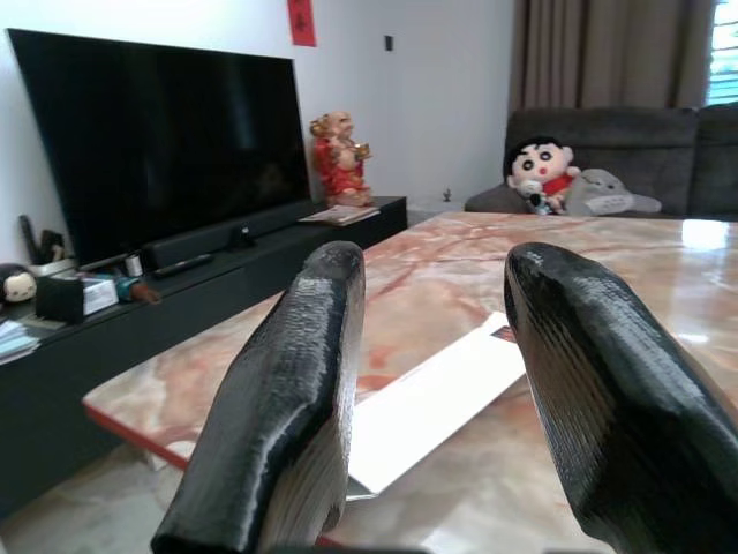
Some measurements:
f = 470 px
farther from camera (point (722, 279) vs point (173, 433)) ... Point (722, 279)
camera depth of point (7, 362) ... 934 millimetres
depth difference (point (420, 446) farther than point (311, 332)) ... 235 millimetres
